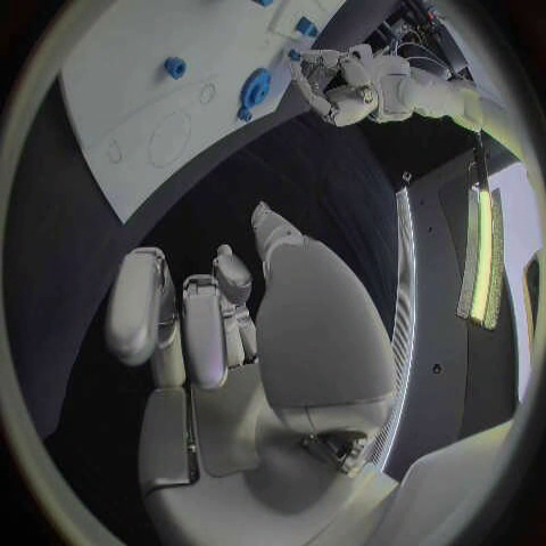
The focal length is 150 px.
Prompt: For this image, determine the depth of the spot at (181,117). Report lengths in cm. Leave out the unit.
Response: 12.2

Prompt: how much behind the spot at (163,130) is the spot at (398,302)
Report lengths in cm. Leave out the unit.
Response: 146.4

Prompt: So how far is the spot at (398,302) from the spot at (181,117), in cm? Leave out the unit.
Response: 237.3

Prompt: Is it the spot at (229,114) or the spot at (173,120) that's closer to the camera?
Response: spot at (173,120)

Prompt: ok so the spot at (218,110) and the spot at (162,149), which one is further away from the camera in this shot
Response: spot at (218,110)

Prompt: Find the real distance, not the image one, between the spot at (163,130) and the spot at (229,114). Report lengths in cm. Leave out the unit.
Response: 12.2

